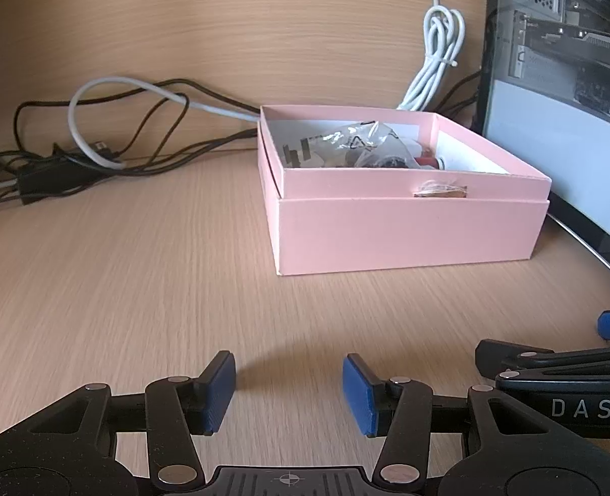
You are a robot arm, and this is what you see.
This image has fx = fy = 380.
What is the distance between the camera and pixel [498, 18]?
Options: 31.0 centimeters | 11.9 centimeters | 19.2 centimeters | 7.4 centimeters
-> 31.0 centimeters
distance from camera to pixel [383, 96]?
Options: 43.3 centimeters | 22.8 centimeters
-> 43.3 centimeters
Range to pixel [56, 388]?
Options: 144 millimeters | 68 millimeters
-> 144 millimeters
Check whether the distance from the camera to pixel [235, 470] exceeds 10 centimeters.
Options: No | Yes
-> No
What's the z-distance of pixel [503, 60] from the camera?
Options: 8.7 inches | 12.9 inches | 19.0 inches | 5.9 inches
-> 12.9 inches
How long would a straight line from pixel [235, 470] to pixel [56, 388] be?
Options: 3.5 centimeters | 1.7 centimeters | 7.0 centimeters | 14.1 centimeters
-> 14.1 centimeters
